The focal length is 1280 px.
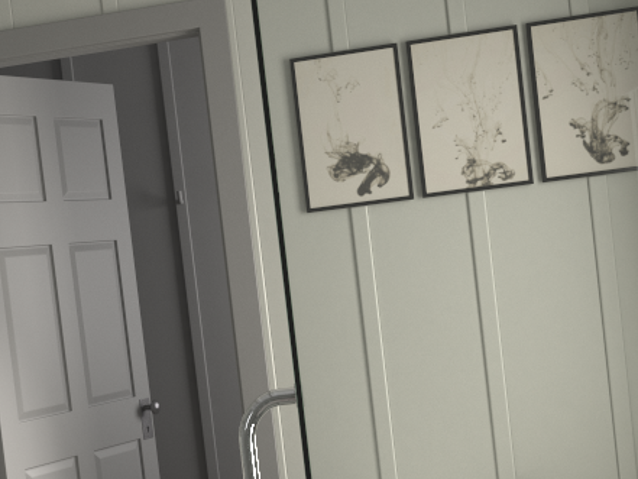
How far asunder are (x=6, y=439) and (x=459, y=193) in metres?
3.17

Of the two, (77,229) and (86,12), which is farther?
(77,229)

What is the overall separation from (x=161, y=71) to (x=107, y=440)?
1.62m

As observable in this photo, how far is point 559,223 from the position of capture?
1.07 metres

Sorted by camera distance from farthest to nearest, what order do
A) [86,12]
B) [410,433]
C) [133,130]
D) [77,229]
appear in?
1. [133,130]
2. [77,229]
3. [86,12]
4. [410,433]

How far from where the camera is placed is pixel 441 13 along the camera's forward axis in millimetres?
1070

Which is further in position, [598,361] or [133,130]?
[133,130]

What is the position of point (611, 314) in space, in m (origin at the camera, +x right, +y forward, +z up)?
(0.22, 1.07, -0.06)

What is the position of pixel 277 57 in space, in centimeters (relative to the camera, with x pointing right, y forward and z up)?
(-4, 107, 15)

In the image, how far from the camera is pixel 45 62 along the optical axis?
17.2ft

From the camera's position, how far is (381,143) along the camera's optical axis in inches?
42.0

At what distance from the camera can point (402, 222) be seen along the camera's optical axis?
1.06 metres

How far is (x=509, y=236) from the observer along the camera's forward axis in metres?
1.07

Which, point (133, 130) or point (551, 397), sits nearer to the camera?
point (551, 397)

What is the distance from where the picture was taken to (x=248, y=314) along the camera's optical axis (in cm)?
391

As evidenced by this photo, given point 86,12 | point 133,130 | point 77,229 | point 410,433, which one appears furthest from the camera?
point 133,130

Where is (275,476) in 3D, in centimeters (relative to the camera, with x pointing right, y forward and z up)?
(-13, 390, -72)

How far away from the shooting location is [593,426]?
106 centimetres

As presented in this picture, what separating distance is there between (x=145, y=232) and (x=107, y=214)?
68 centimetres

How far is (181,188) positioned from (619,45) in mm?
4234

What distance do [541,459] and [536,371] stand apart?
71 millimetres

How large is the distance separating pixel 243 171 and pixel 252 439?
2529mm

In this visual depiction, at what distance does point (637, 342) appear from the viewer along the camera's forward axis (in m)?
1.07
